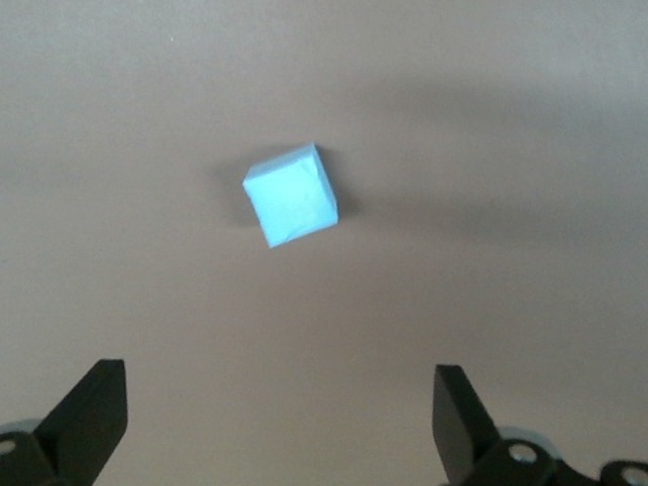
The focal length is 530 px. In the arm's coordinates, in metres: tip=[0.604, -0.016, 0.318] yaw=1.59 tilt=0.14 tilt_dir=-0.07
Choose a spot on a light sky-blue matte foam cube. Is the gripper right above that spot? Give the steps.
Light sky-blue matte foam cube: pixel (289, 191)
Spot straight below the gripper: (304, 199)
Gap right in the image ~ -0.012 m
Gap up in the image ~ 0.007 m
Image right, in the arm's axes = (cos(yaw), sin(yaw)) = (cos(1.59), sin(1.59)) = (-0.019, 1.000)
Image up, in the arm's axes = (-sin(yaw), cos(yaw)) = (-1.000, -0.019)
Move = gap right * image right + gap up * image up = -0.012 * (-0.019, 1.000) + 0.007 * (-1.000, -0.019) = (-0.007, -0.012) m
Target = tip + move = (0.604, -0.016) + (-0.007, -0.012) = (0.597, -0.028) m
Distance to move = sqrt((-0.007)**2 + (-0.012)**2) = 0.014 m
Lined up (within 0.02 m)? 0.014 < 0.02, so yes
